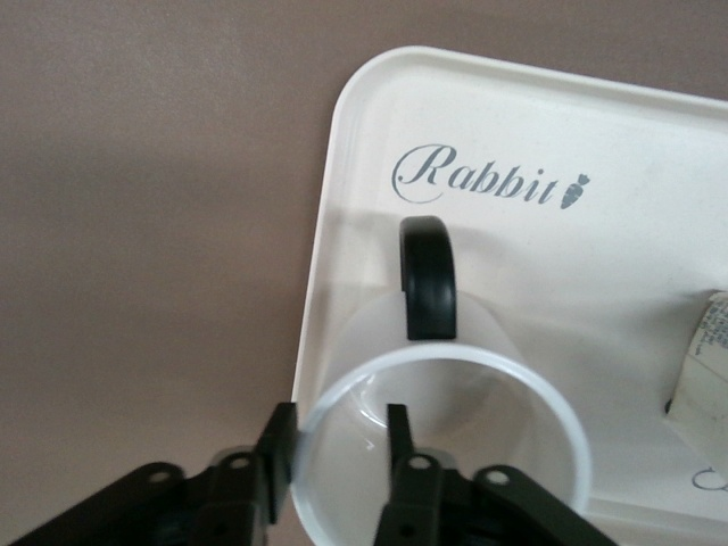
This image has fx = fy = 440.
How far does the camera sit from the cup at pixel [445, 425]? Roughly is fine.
9 in
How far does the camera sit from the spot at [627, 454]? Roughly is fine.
9 in
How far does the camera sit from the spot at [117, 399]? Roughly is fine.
9 in
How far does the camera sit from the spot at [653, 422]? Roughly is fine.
9 in
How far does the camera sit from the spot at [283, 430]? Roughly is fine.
6 in
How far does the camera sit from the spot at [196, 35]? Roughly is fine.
8 in
